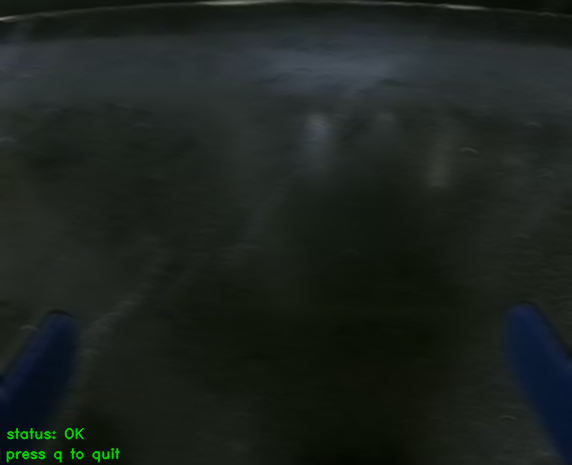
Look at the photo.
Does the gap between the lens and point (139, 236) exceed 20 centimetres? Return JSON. {"result": true}
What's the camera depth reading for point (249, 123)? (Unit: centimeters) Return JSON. {"result_cm": 36.6}
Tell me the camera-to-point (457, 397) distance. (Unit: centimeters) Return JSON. {"result_cm": 27.1}
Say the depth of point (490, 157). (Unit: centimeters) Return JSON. {"result_cm": 33.5}
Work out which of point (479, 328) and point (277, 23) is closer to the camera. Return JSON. {"result": "point (479, 328)"}
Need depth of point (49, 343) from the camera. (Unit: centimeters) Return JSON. {"result_cm": 10.0}
